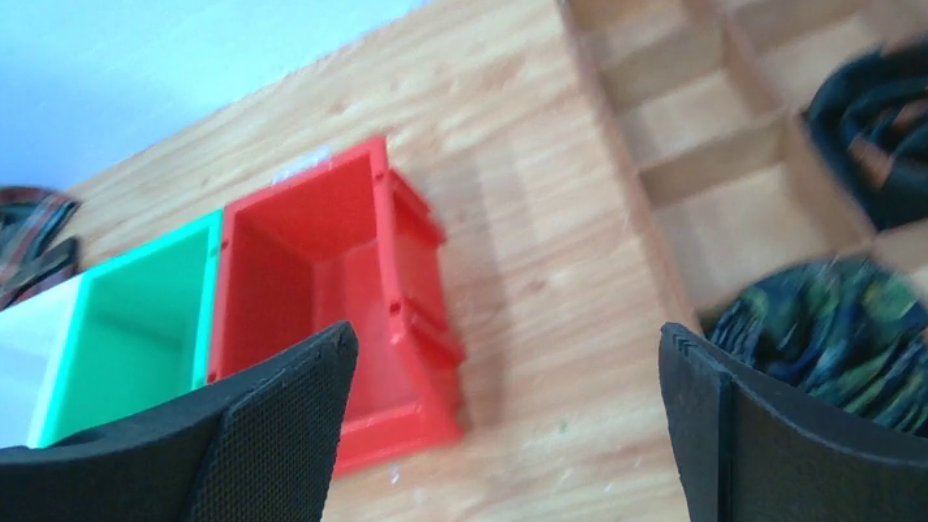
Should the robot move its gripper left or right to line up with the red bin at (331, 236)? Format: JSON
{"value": "left"}
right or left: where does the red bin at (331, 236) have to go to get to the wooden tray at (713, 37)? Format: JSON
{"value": "right"}
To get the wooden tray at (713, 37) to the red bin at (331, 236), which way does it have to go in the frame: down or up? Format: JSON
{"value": "down"}
